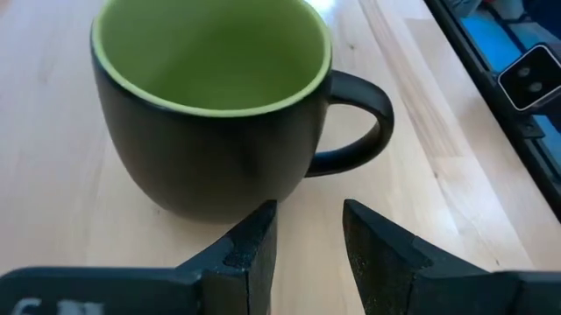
Gripper needs to go left or right to reach the dark mug? -> Left
Report the horizontal and vertical correction that brings the gripper in line with the mug handle. Answer in inches. -> Right by 0.8 in, up by 1.6 in
Report the distance the mug handle lies ahead of the fingertips along the gripper's heading. Answer in inches. -> 1.0 in
how far away is the dark mug from the camera in this shot
Answer in inches. -> 3.7 in
